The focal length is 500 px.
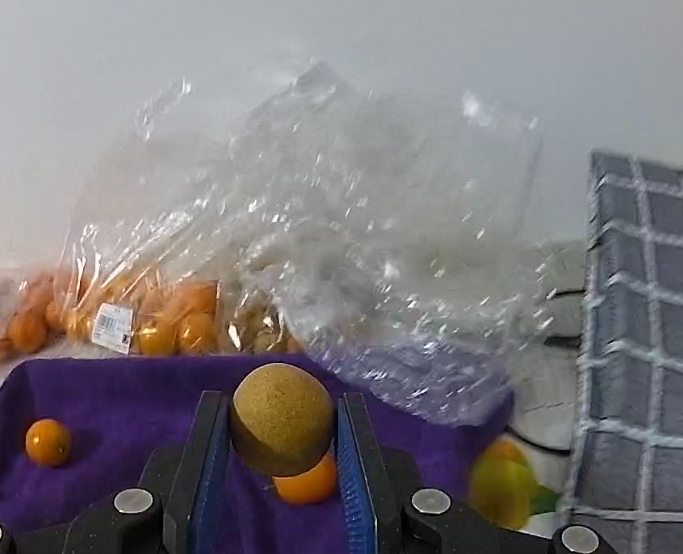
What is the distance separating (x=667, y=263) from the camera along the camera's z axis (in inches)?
10.16

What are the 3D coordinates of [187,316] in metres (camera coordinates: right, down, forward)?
(-0.122, 0.032, 0.382)

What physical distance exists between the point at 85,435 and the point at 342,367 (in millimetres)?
195

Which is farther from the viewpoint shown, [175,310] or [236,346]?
[175,310]

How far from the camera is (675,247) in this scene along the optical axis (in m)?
0.263

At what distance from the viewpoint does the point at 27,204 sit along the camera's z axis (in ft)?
1.557

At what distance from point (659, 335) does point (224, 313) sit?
0.303 meters

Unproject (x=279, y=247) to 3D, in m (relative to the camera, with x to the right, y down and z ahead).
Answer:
(-0.043, -0.021, 0.350)

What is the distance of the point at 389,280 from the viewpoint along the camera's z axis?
310 millimetres

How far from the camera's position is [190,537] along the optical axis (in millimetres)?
69

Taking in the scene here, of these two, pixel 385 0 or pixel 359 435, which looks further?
pixel 385 0

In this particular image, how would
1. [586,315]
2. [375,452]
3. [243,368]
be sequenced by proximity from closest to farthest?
[375,452] < [586,315] < [243,368]

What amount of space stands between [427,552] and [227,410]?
58 millimetres

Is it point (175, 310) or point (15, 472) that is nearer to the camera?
point (15, 472)

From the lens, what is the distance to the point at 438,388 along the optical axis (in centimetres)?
25.2

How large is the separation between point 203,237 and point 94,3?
0.806 ft

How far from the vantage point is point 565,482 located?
230mm

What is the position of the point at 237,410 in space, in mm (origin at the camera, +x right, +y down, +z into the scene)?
(-24, 31, 112)

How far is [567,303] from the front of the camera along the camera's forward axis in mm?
326

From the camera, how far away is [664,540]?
165 millimetres

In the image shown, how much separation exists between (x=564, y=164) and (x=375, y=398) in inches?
11.47

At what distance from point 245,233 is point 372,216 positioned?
0.388ft

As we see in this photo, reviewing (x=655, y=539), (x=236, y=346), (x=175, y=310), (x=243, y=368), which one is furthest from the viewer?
(x=175, y=310)
